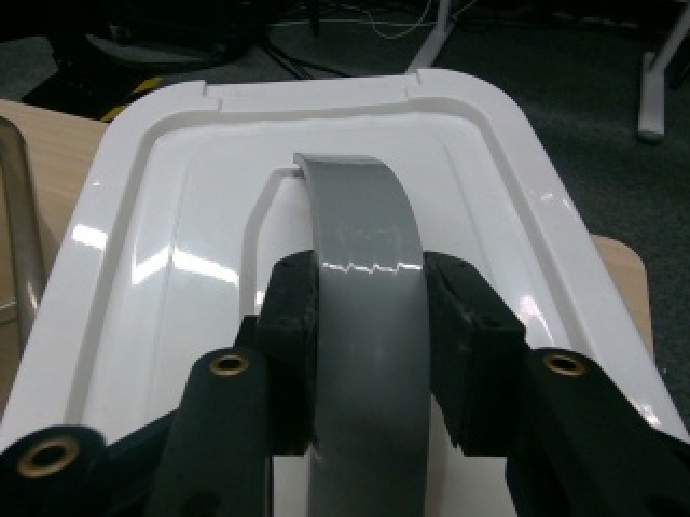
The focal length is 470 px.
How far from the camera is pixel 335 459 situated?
87 millimetres

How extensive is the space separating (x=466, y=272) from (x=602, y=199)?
1.40 m

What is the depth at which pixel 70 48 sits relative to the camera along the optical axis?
147.3cm

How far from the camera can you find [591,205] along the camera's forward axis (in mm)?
1290

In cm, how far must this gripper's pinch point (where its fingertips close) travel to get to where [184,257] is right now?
8.9

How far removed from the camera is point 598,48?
1817 mm

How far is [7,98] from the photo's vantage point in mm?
1509

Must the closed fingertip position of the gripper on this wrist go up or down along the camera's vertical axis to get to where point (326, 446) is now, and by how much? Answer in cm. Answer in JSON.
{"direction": "down", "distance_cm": 2.8}

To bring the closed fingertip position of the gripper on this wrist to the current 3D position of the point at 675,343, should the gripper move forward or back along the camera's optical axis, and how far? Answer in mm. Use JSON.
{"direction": "forward", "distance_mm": 923}

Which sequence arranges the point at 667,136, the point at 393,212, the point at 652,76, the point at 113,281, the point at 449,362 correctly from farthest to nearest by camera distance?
the point at 652,76 → the point at 667,136 → the point at 113,281 → the point at 393,212 → the point at 449,362

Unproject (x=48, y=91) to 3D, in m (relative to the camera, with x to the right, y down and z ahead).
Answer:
(-1.001, -0.565, 1.538)

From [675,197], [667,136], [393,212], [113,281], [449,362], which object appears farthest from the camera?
[667,136]

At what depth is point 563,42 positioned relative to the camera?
1.84 metres

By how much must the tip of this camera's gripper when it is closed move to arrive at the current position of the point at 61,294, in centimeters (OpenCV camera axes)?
(-10.5, 0.6, 4.9)

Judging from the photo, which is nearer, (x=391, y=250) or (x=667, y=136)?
(x=391, y=250)

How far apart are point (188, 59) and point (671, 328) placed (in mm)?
1690

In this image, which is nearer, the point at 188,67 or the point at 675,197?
the point at 675,197

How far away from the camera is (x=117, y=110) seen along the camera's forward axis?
1497 millimetres

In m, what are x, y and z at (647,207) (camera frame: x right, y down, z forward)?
(0.818, -0.137, 1.287)

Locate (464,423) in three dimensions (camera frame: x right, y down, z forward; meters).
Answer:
(0.019, 0.027, 0.076)

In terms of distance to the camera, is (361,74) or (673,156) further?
(361,74)

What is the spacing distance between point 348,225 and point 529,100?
1.69 metres

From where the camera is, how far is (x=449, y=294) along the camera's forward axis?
8.4 centimetres

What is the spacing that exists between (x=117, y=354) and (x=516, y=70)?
184.6 cm

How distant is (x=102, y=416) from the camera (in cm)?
13.2

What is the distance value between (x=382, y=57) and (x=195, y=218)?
173.7cm

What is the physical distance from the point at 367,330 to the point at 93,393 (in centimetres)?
10.0
